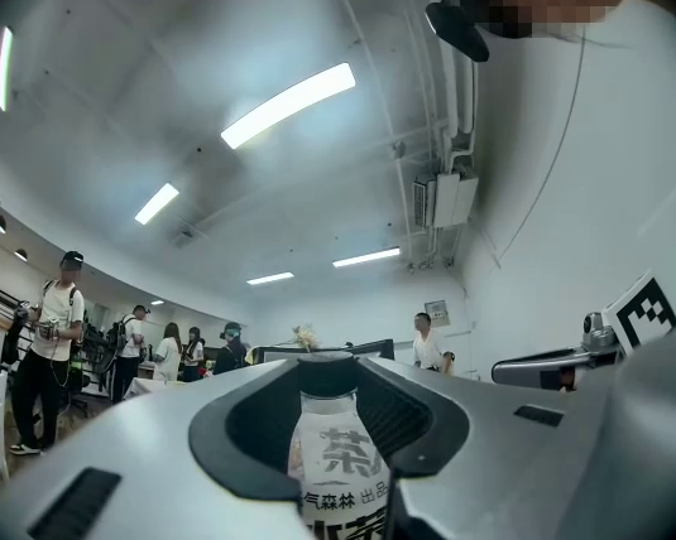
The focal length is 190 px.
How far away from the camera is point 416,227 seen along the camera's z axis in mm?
3351

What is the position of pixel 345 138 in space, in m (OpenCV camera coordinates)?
(0.101, -1.659, 2.098)

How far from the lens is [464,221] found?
2569 mm

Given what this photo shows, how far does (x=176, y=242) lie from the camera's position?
3521 millimetres

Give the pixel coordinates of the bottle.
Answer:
(340,466)

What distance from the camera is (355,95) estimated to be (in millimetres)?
1629

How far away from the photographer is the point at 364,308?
4.527 meters

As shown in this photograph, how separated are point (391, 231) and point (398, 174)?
1.834m

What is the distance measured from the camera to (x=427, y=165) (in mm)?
2163

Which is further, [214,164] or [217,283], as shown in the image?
[217,283]

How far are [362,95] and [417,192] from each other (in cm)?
132.1

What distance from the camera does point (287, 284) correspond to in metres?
5.352

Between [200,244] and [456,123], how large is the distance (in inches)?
191.83

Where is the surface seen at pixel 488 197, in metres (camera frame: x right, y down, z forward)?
(2.072, -0.986, 2.133)

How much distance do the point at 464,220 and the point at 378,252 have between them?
4.904 ft

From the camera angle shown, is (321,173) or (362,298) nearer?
(321,173)

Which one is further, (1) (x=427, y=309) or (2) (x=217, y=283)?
(2) (x=217, y=283)

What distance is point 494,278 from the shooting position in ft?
7.876
